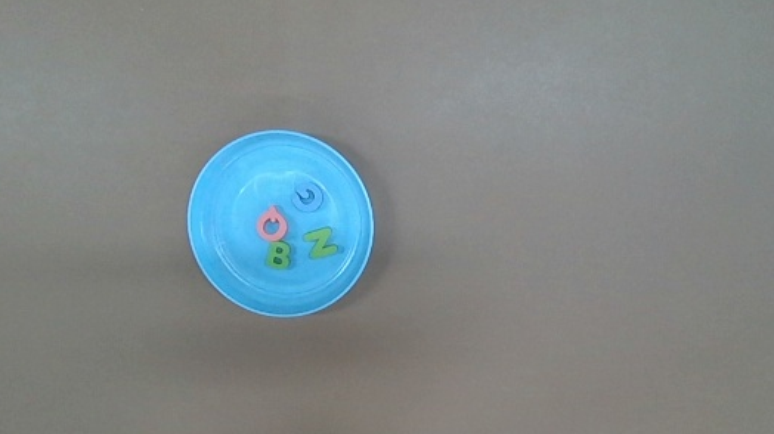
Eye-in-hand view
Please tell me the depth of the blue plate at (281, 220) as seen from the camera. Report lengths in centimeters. 61.8 centimeters from the camera.
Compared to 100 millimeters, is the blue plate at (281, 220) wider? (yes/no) Yes
